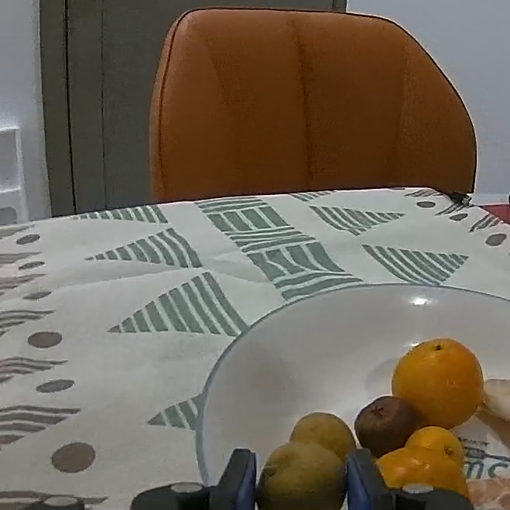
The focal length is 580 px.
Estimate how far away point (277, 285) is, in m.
0.348
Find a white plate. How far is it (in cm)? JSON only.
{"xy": [324, 352], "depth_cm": 26.5}
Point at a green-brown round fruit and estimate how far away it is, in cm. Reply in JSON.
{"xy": [299, 499], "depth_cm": 12.5}
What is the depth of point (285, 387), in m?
0.245
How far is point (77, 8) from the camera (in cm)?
127.5
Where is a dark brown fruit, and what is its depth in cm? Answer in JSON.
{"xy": [385, 426], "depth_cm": 22.6}
